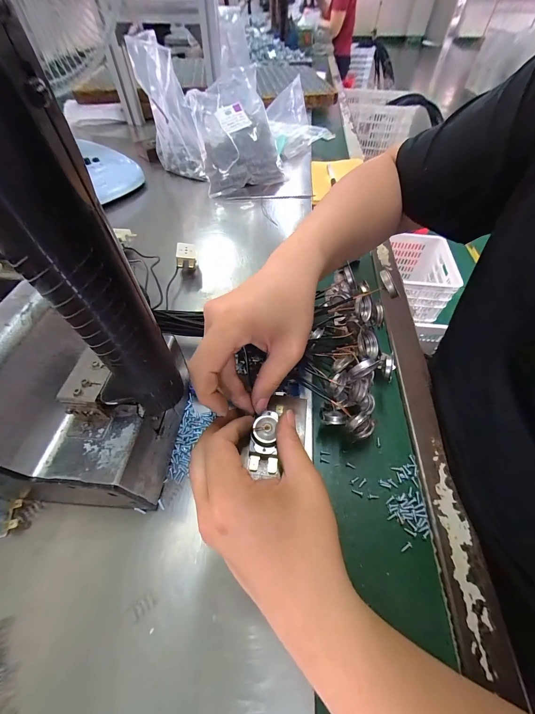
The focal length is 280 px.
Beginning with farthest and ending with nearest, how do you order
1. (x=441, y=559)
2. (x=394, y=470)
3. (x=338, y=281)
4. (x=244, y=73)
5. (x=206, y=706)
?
1. (x=244, y=73)
2. (x=338, y=281)
3. (x=394, y=470)
4. (x=441, y=559)
5. (x=206, y=706)

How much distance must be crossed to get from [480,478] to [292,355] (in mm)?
210

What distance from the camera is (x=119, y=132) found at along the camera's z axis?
86.1cm

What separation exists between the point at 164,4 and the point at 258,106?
33.8 cm

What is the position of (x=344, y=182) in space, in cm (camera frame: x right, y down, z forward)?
(8.9, -20.0, 31.8)

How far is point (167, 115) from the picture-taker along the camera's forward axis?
527 mm

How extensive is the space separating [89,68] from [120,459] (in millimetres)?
1165

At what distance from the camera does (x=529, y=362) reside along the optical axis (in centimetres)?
24.3

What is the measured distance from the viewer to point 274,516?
0.163m

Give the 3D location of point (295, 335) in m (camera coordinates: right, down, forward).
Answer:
(0.021, -0.017, 0.211)

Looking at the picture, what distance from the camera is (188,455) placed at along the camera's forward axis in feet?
0.827

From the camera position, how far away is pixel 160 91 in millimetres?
513

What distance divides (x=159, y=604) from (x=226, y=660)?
56 mm

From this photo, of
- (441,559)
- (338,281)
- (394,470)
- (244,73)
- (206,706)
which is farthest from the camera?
(244,73)

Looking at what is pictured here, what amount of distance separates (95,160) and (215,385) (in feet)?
1.993

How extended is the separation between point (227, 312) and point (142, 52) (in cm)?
61.0

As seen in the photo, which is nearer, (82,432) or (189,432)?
(82,432)

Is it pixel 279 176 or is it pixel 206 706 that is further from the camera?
pixel 279 176

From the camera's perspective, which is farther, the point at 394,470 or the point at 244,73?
the point at 244,73

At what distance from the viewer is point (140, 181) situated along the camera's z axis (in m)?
0.575

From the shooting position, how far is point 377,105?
1746 millimetres

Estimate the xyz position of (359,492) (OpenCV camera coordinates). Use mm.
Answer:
(85, 124, 254)

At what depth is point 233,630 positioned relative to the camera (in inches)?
7.18
